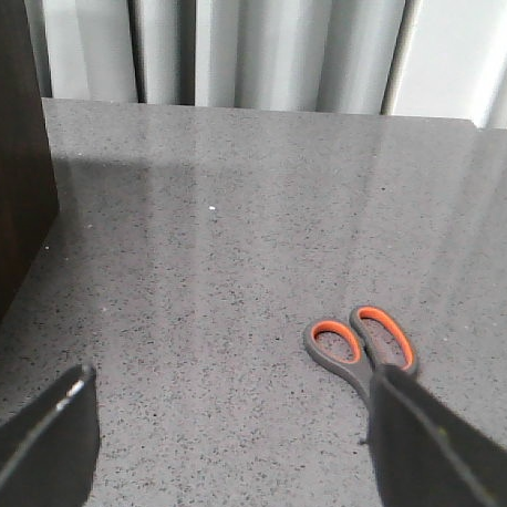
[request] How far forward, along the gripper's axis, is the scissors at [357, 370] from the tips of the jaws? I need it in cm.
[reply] 22 cm
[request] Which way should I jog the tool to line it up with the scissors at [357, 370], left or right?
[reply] right
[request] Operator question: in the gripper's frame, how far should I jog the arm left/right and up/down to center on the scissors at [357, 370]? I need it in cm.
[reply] right 8 cm, down 14 cm
